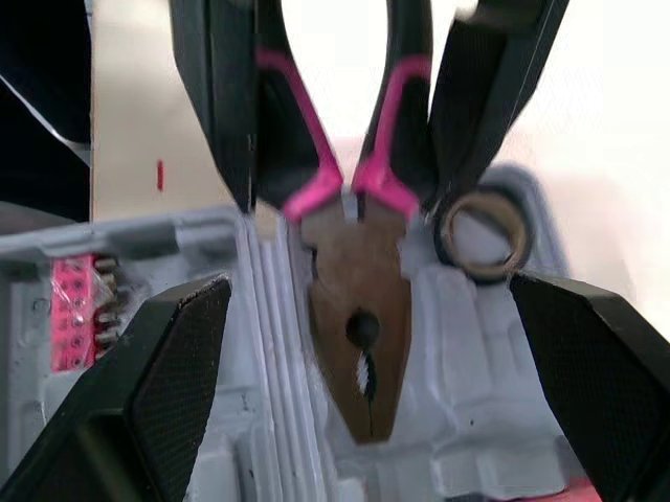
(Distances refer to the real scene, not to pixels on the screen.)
Can you measure the point at (533,27) to the point at (154,349)?
=> The straight-line distance between the point at (533,27) and the point at (154,349) is 89 mm.
Tell me the distance between the camera and the point at (154,349).
=> The image puts the point at (154,349) at a depth of 62 mm.
Let me know the depth of the point at (408,343).
=> The distance between the camera and the point at (408,343) comes out to 104 mm.
Depth ordering question: the point at (522,26) in front of the point at (394,388) relative to the camera?
=> Yep
